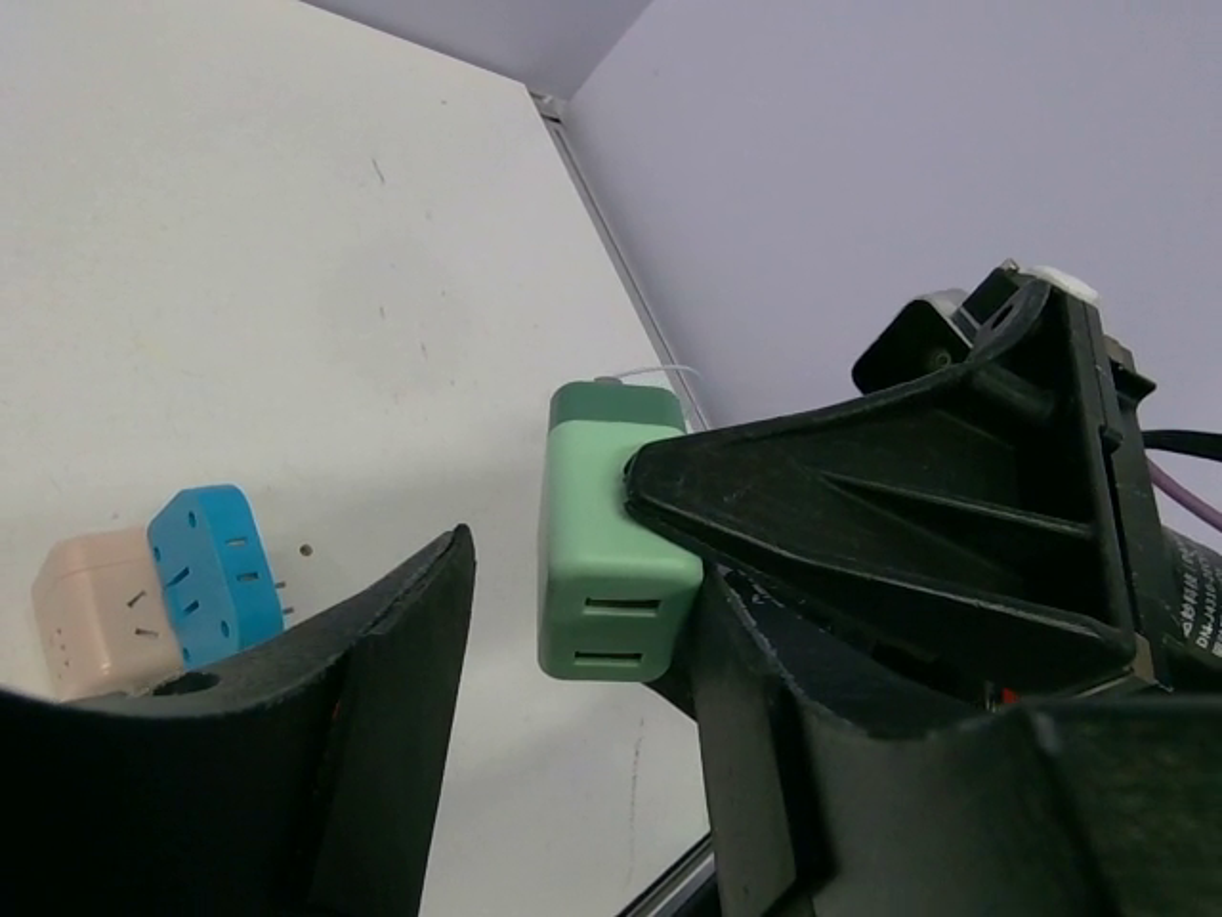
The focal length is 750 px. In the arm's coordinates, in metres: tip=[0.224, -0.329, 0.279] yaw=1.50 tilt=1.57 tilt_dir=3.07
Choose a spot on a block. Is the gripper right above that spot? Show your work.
Block: pixel (100, 612)
Spot straight below the gripper: (578, 552)
Error right in the image ≈ -0.054 m
Error up in the image ≈ 0.046 m (as if seen from straight overhead; perspective puts the point's pixel below the landing spot)
Image right, in the arm's axes = (cos(yaw), sin(yaw)) = (cos(1.50), sin(1.50)) = (0.071, 0.997)
Image up, in the arm's axes = (-sin(yaw), cos(yaw)) = (-0.997, 0.071)
Move = error right × image right + error up × image up = -0.054 × (0.071, 0.997) + 0.046 × (-0.997, 0.071) = (-0.050, -0.051) m
Target = tip + move = (0.224, -0.329) + (-0.050, -0.051) = (0.174, -0.380) m
Distance to move = √((-0.050)² + (-0.051)²) = 0.071 m
Lined up (within 0.02 m)? 0.071 ≥ 0.02, so no
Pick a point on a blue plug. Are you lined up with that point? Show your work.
Blue plug: pixel (222, 602)
Spot straight below the gripper: (578, 552)
Error right in the image ≈ -0.027 m
Error up in the image ≈ 0.039 m (as if seen from straight overhead; perspective puts the point's pixel below the landing spot)
Image right, in the arm's axes = (cos(yaw), sin(yaw)) = (cos(1.50), sin(1.50)) = (0.071, 0.997)
Image up, in the arm's axes = (-sin(yaw), cos(yaw)) = (-0.997, 0.071)
Move = error right × image right + error up × image up = -0.027 × (0.071, 0.997) + 0.039 × (-0.997, 0.071) = (-0.041, -0.024) m
Target = tip + move = (0.224, -0.329) + (-0.041, -0.024) = (0.183, -0.353) m
Distance to move = √((-0.041)² + (-0.024)²) = 0.048 m
Lined up (within 0.02 m)? 0.048 ≥ 0.02, so no
